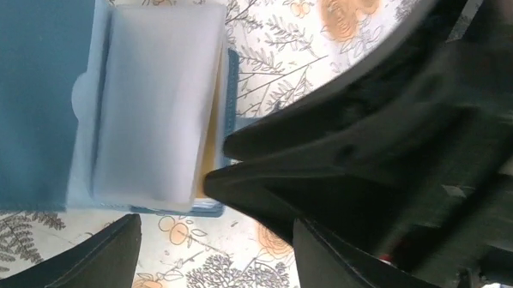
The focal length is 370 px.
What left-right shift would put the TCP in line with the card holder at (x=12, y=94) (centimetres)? Left: 6.8 centimeters.
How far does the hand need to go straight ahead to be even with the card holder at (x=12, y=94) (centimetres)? 1.7 centimeters.
